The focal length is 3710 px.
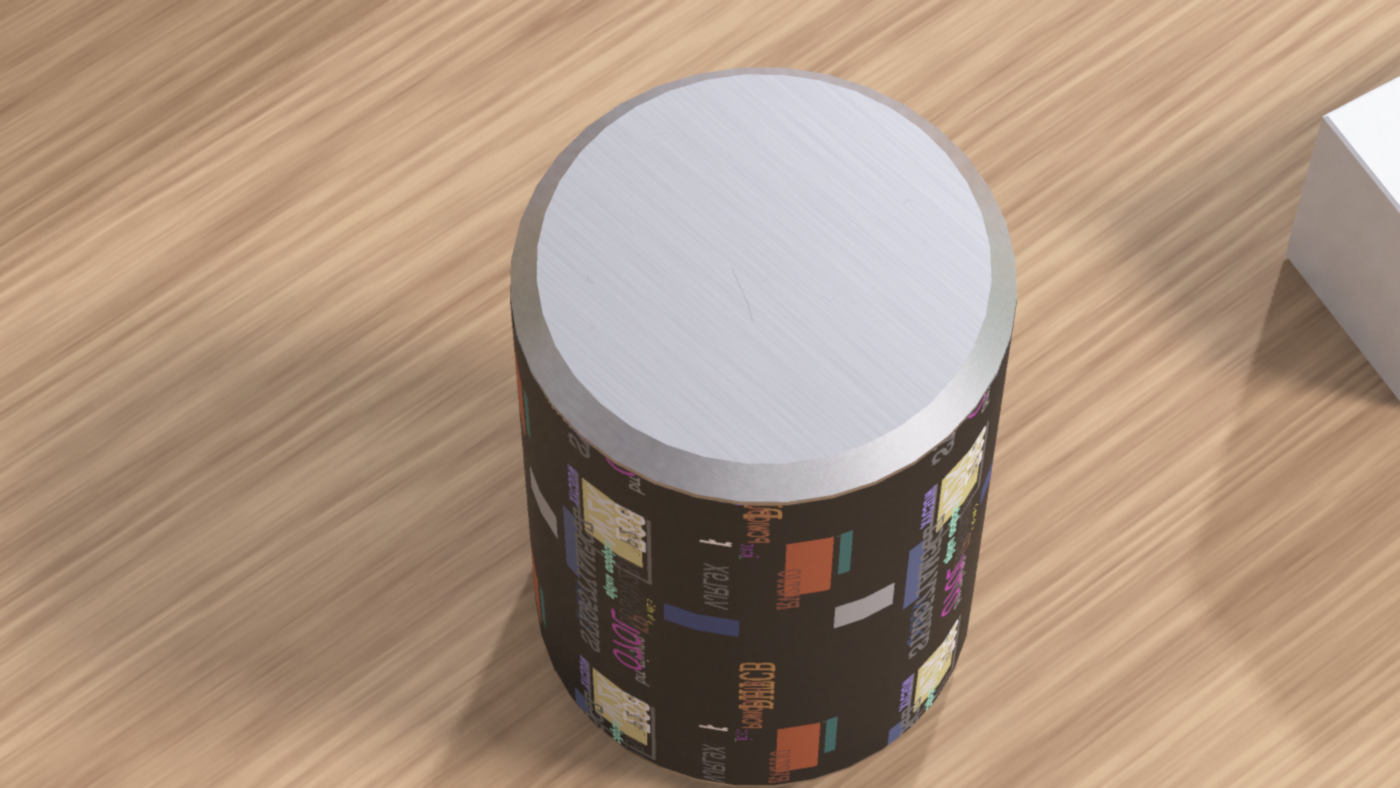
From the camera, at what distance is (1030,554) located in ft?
2.09

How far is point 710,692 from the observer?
1.907 feet

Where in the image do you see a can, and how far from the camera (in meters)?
(759, 418), 0.525 meters

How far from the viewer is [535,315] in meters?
0.54

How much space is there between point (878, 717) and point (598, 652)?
4.8 cm

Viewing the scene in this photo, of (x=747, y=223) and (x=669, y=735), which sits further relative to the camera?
(x=669, y=735)

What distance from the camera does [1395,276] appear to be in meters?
0.63

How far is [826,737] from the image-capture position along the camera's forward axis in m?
0.60

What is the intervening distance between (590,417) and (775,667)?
0.07 meters

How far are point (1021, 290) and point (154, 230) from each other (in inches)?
6.16

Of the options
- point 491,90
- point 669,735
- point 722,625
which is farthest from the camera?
point 491,90

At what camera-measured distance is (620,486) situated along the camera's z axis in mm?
533

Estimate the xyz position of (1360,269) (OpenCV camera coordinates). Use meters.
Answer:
(0.114, -0.022, 0.642)

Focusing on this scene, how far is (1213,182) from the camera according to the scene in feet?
2.21

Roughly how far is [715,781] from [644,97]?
123mm

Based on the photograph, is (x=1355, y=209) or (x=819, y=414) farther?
(x=1355, y=209)

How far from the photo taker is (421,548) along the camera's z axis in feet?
2.09

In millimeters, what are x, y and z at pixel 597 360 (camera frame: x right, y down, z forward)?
(-15, -5, 530)
